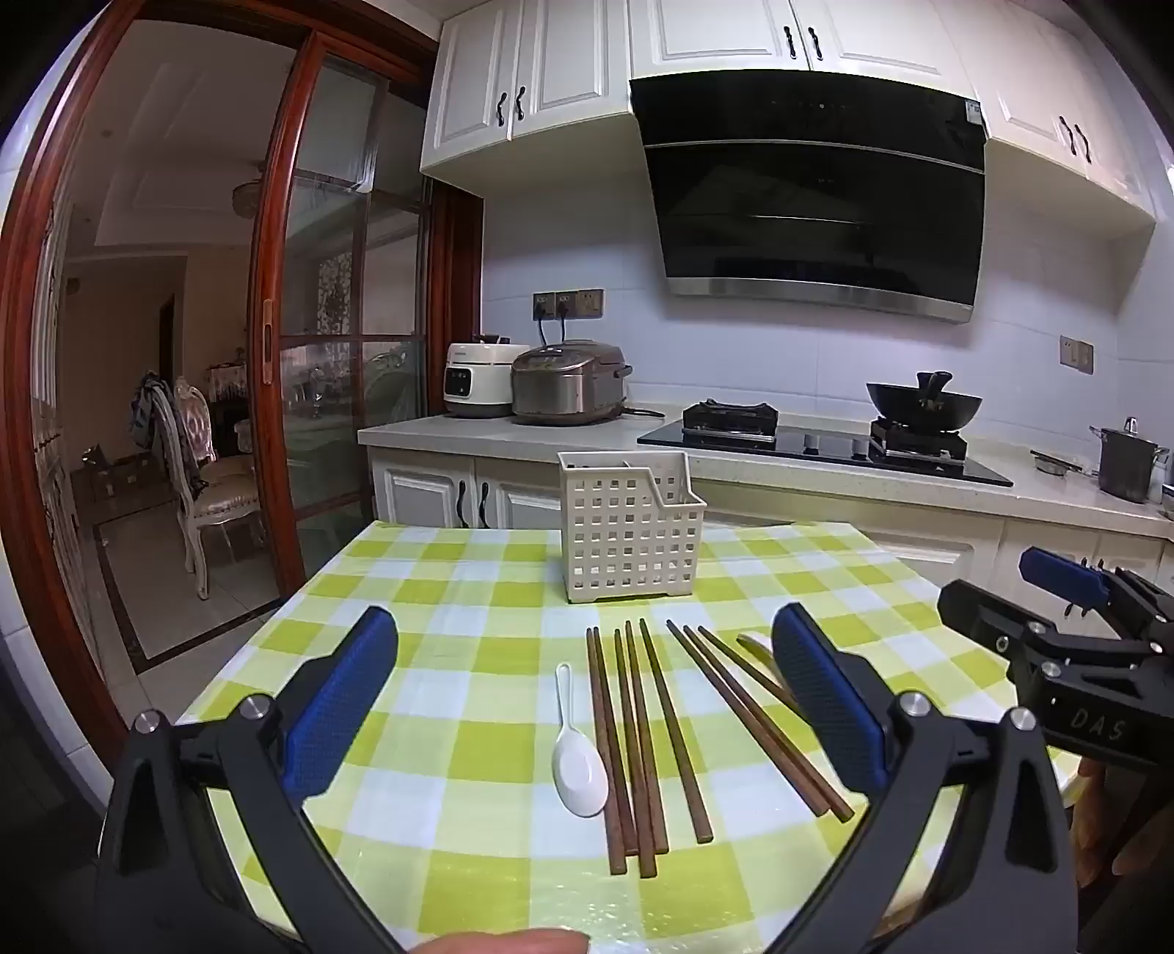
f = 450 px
(1) Depth of the cream perforated utensil holder near (630, 529) from the viewer in cm?
Solution: 45.4 centimetres
(2) how wide would u say the cream perforated utensil holder near (630, 529) is
Answer in cm.
Solution: 14.6 centimetres
